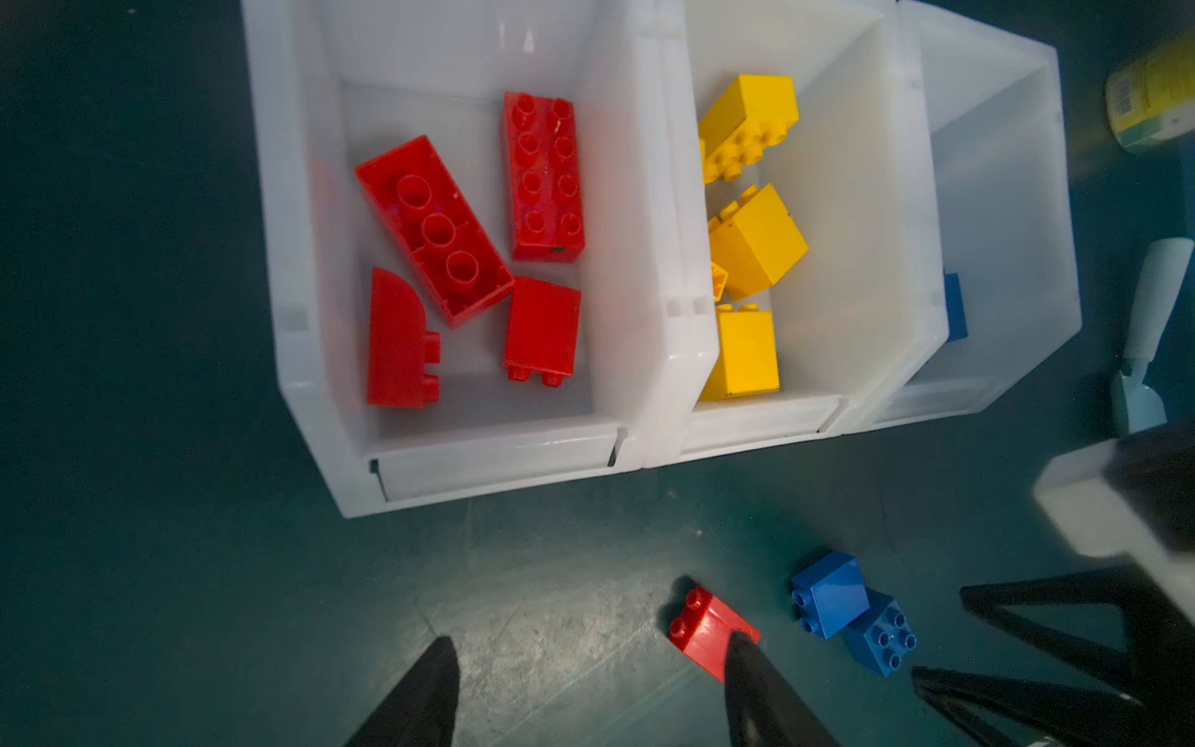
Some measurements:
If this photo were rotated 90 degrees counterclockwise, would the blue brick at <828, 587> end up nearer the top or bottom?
top
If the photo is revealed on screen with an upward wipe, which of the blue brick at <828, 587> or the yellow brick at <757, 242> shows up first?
the blue brick
